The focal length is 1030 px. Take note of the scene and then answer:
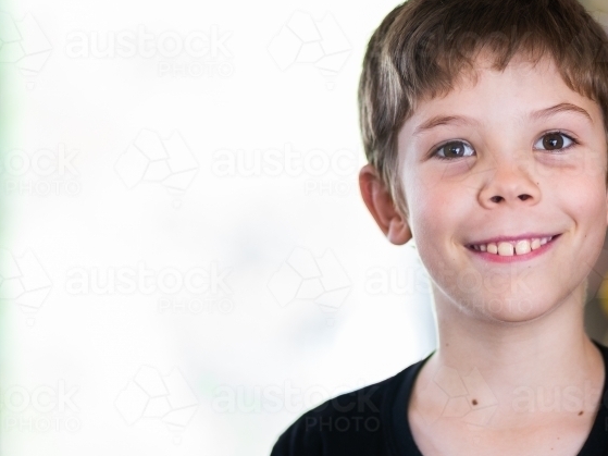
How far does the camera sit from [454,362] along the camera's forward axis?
1157 mm

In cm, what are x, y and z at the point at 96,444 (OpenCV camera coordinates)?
(-66, 70, 337)

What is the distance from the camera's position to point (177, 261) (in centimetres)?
344

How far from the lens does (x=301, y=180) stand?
3506 mm

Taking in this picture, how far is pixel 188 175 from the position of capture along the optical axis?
345 cm

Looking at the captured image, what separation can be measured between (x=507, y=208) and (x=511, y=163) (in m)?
0.05

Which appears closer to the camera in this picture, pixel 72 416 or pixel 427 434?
pixel 427 434

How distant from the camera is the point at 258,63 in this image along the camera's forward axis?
3440 millimetres

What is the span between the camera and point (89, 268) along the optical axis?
135 inches

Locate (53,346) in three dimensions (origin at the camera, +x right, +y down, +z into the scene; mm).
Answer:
(-821, 391, 3465)

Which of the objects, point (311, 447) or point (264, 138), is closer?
point (311, 447)

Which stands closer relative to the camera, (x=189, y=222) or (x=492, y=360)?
(x=492, y=360)

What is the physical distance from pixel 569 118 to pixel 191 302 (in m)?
2.50

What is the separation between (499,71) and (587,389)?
37cm

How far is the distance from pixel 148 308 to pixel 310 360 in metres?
0.57

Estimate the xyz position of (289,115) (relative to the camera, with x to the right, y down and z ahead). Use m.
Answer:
(-0.05, -0.37, 3.44)

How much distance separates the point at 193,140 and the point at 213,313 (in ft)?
1.92

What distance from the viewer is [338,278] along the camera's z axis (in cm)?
353

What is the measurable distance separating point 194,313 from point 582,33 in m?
2.51

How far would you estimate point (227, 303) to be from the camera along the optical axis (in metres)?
3.47

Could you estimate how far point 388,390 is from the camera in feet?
3.99
